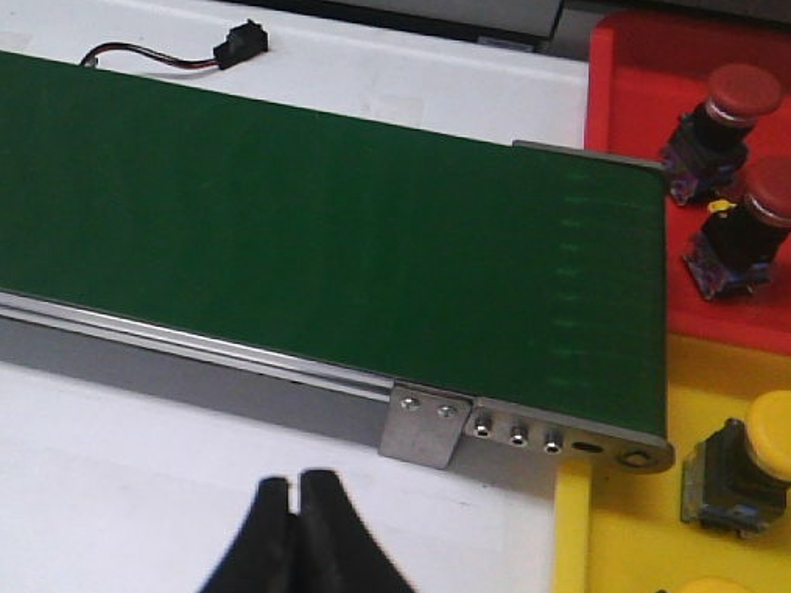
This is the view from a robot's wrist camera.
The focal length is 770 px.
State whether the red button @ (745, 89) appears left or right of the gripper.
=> Right
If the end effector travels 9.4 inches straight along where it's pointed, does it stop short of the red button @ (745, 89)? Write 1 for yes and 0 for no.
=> 1
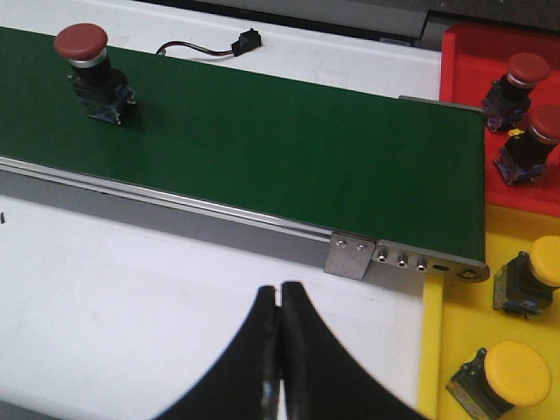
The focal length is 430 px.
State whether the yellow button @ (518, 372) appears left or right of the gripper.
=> Right
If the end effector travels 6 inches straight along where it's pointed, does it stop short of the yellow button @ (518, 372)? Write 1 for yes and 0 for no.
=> 0
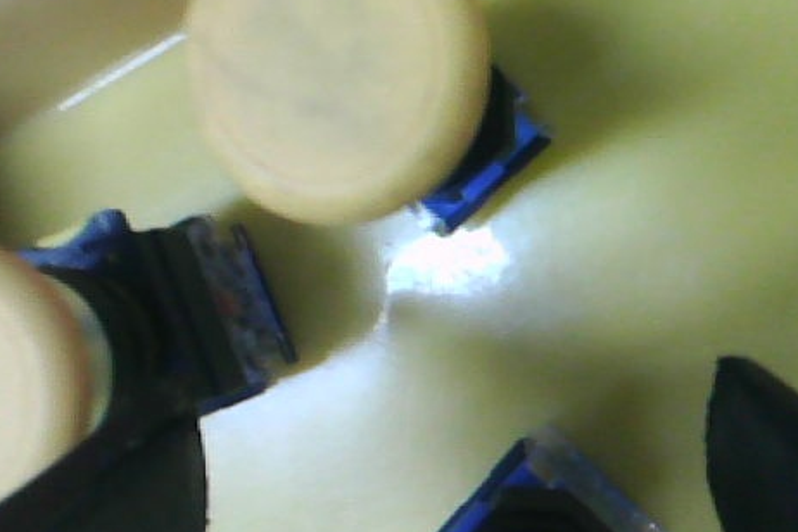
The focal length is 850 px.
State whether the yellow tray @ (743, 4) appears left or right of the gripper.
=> Right
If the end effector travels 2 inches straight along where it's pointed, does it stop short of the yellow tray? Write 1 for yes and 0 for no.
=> 1
